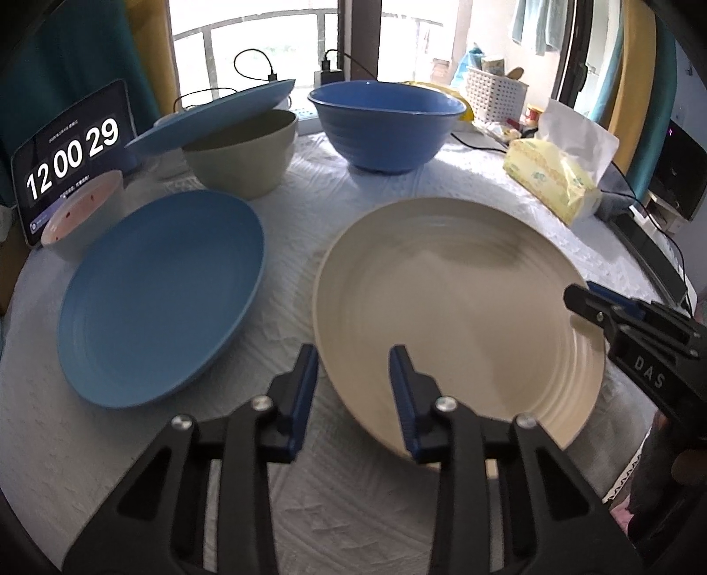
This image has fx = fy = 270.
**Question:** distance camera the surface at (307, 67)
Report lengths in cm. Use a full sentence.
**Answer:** In camera coordinates, the surface at (307, 67) has a depth of 142.0 centimetres.

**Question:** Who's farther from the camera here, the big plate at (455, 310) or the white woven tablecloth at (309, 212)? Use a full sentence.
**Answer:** Depth comparison of the big plate at (455, 310) and the white woven tablecloth at (309, 212): the farther is the white woven tablecloth.

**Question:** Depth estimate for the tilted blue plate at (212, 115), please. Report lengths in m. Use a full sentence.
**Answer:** The range from the camera to the tilted blue plate at (212, 115) is 0.157 metres.

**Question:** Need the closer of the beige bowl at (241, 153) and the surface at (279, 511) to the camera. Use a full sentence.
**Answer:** Between the beige bowl at (241, 153) and the surface at (279, 511), the one that comes first in depth is the surface at (279, 511).

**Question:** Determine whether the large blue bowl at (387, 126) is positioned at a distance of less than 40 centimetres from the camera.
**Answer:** Yes.

